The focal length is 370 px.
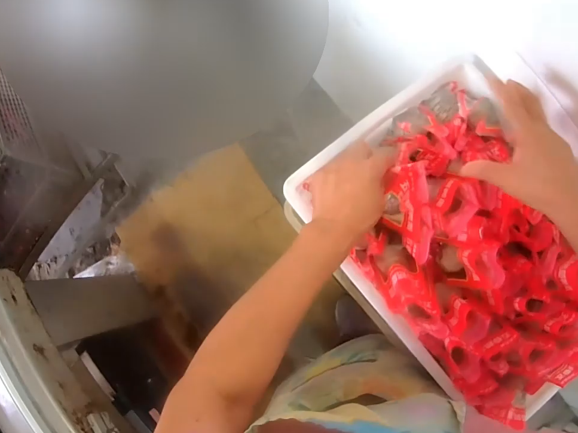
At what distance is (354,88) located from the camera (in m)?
0.99

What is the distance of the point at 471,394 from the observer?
38.7 centimetres

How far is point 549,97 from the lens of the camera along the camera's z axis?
0.36 m

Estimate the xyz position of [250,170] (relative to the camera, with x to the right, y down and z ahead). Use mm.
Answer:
(-127, -149, 1196)

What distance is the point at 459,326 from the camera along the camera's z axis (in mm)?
389

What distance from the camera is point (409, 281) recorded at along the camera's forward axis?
40.7 centimetres

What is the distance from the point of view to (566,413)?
103.8 cm

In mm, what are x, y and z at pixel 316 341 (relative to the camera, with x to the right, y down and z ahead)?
(85, 434, 1231)

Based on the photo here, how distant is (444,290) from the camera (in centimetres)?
44.7

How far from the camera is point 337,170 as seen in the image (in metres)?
0.38

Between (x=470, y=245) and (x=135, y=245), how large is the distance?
1.25 metres

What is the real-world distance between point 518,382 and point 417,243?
10.33 inches

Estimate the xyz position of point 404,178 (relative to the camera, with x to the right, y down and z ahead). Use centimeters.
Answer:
(12.8, -4.3, 39.9)

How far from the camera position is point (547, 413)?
1.01 m

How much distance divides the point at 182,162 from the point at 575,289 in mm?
1201

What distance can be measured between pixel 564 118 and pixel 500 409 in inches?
15.68
